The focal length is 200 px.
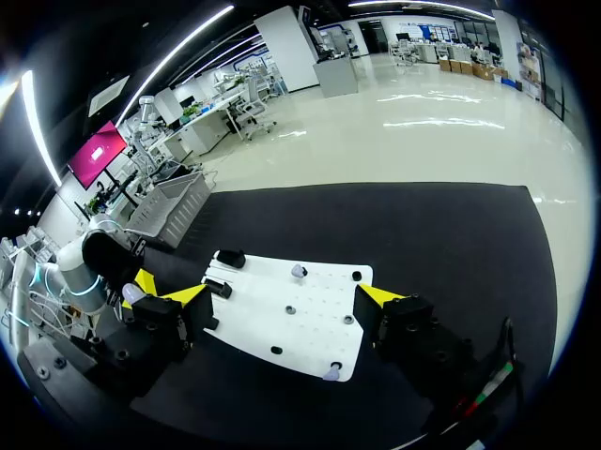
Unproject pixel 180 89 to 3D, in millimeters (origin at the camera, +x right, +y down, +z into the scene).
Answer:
(-3408, -4082, 4570)

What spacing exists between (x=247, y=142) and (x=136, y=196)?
78.33 inches

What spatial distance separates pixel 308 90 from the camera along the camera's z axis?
14.029 feet

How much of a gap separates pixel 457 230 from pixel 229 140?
398.6cm

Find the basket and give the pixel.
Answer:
(174,201)

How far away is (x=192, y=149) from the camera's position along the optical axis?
3.616 m

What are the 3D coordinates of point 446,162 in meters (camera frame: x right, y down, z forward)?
(1.317, -0.473, 1.228)

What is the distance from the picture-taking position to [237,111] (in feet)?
10.157

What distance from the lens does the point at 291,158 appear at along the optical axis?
213.4 cm

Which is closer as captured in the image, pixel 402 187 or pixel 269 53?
pixel 402 187

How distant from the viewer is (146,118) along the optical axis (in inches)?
73.77

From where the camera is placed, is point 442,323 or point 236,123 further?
point 236,123

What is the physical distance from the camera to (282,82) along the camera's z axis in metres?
4.545

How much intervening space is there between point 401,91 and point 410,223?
11.801 feet

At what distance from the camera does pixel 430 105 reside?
1.921m

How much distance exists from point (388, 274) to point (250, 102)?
3.435 meters

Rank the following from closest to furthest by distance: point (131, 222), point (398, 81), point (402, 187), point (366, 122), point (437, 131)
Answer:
1. point (402, 187)
2. point (131, 222)
3. point (437, 131)
4. point (366, 122)
5. point (398, 81)

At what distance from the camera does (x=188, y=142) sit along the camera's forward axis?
3.506 m

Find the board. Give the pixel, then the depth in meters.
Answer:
(292, 320), 0.243 meters
